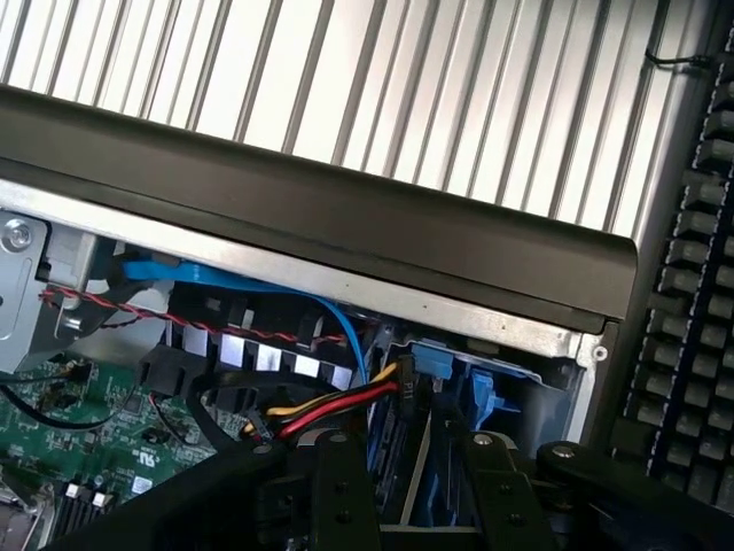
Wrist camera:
> Tell me the distance from the camera to the disk at <445, 363>. I need it in centimetres. Leave out the unit.
16.8
> Distance of the case wall at <344, 231> from camera < 8.4 centimeters?
no
> For this image, determine the depth of the point at <621, 304>. I need it in centimetres. Leave out the unit.
15.3
> Which lies at a shorter distance from the camera: the point at <79, 123> or the keyboard at <689, 299>?
point at <79, 123>
> What's the depth to the point at <282, 333>? I need it in centimetres. Leave out the unit.
23.0
